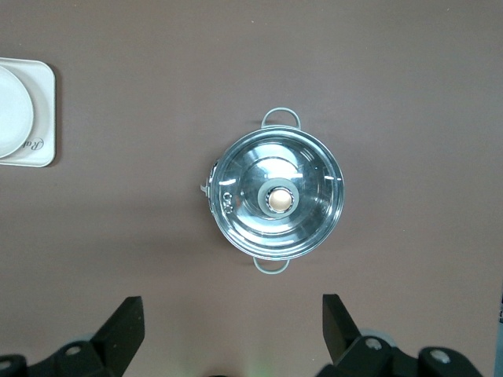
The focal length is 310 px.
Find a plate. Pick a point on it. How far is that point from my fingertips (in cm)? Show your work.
Where the fingertips would meet: at (233, 300), depth ≈ 16.4 cm
Plate: at (16, 106), depth ≈ 63.9 cm
Forward = object depth − fingertip depth = 63.9 − 16.4 = 47.5 cm
Right of the fingertips ≈ -49.1 cm
Down from the fingertips ≈ -23.7 cm
Total distance = √(forward² + right² + down²) = √(47.5² + (-49.1)² + (-23.7)²) = 72.3 cm
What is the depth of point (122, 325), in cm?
12.5
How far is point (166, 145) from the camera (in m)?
0.660
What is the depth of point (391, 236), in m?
0.692
